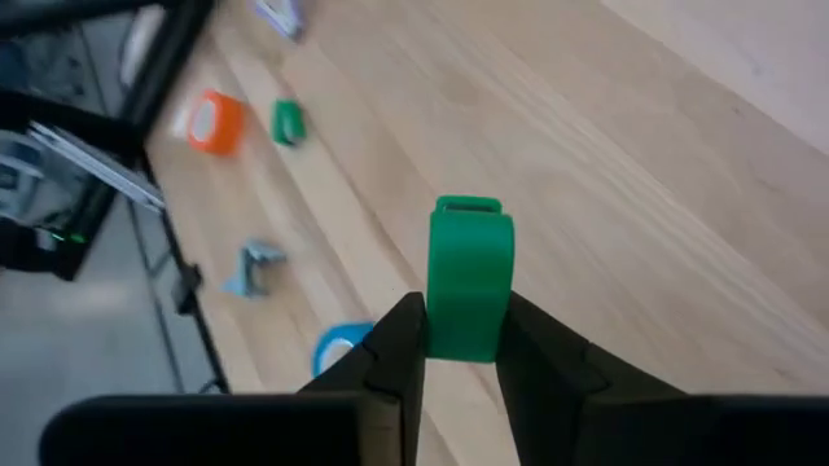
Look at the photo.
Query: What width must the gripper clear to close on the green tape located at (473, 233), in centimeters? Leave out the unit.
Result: 1.7
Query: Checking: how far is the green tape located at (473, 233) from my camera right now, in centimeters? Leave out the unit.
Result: 8.5
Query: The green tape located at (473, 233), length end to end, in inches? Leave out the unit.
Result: 1.5
